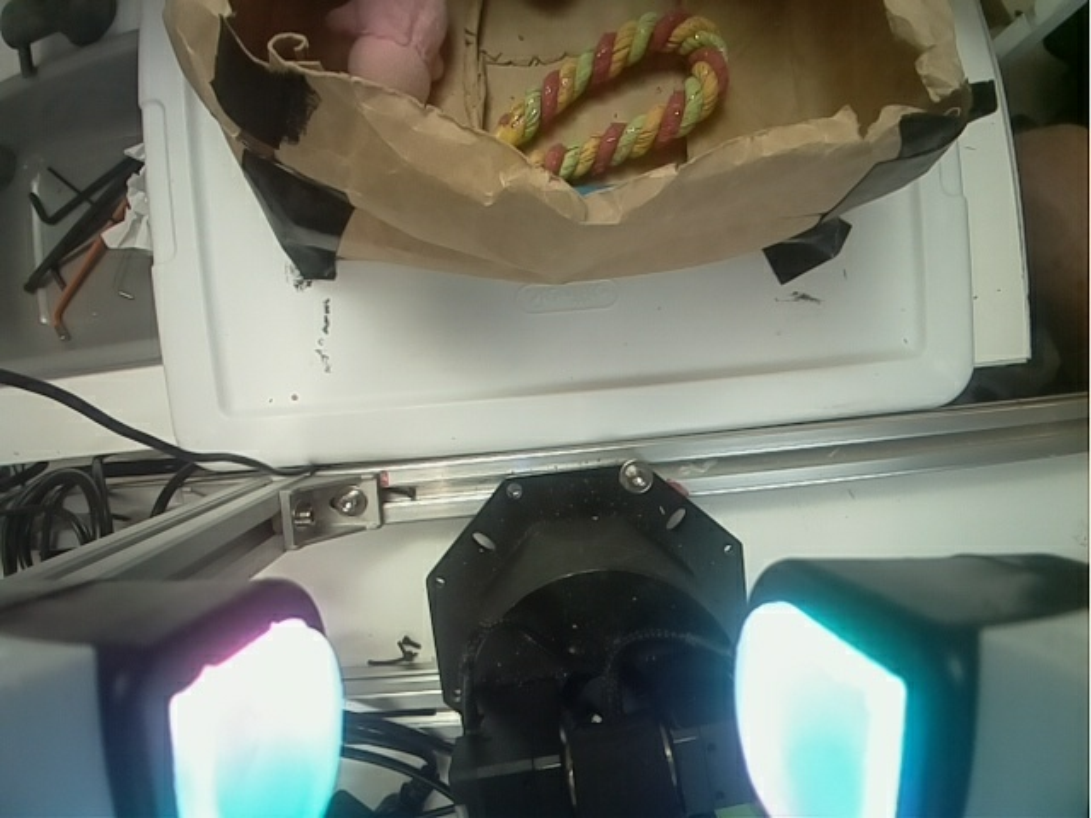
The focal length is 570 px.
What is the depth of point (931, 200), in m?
0.274
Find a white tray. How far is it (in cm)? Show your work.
Pixel: (380, 362)
Opposite edges: (154, 222), (968, 371)
Size in pixels = √((968 - 154)² + (371 - 222)²) = 828 px
Real size ≈ 44.1 cm
Depth = focal length × real size / size in pixels = 570 × 44.1 / 828 = 30.4 cm
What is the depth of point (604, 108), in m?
0.270
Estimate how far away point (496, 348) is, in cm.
28.7
